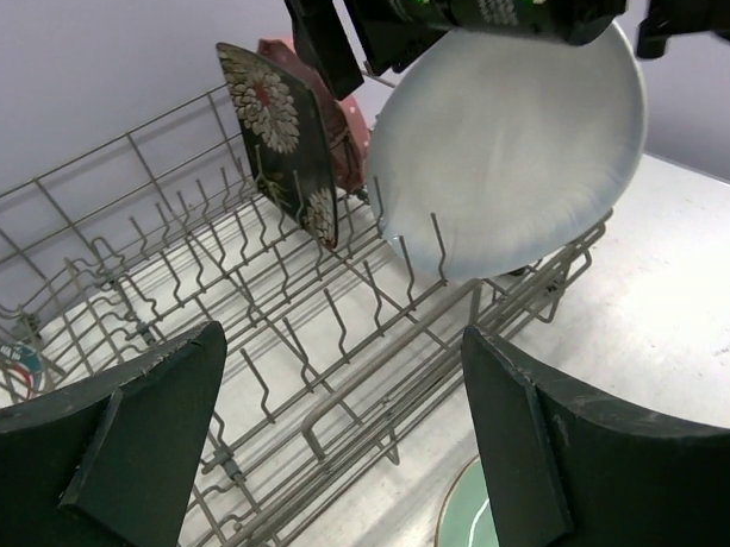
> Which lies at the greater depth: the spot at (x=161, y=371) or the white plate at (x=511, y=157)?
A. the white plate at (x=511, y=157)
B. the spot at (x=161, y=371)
A
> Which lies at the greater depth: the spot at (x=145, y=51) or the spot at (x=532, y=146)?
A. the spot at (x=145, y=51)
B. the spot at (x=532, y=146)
A
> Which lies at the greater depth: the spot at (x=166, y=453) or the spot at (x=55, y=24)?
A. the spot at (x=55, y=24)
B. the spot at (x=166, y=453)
A
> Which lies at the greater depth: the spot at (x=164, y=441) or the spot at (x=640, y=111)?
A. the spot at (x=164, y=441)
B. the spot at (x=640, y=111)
B
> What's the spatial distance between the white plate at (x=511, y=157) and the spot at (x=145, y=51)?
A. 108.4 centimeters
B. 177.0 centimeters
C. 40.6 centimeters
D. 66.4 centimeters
C
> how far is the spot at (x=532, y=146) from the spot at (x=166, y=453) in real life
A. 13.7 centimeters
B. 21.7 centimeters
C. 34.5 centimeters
C
